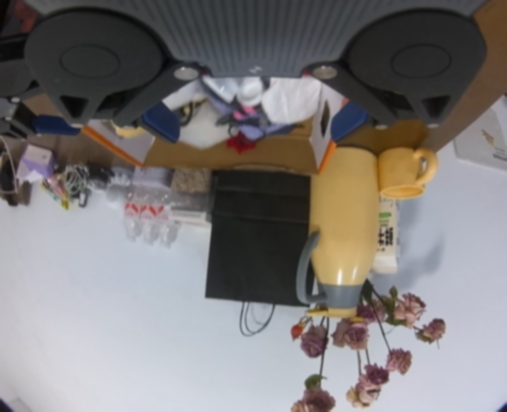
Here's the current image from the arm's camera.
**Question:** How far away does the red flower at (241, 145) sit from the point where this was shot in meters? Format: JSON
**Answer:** {"result_m": 0.371}

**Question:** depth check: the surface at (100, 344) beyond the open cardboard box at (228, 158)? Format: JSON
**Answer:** {"result": true}

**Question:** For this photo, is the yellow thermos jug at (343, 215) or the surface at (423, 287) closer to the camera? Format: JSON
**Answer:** {"result": "yellow thermos jug at (343, 215)"}

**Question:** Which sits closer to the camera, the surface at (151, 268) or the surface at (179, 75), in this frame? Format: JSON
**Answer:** {"result": "surface at (179, 75)"}

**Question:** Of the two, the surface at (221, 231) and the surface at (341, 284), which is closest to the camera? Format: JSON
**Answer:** {"result": "surface at (341, 284)"}

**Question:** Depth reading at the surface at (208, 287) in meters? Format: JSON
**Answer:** {"result_m": 0.517}

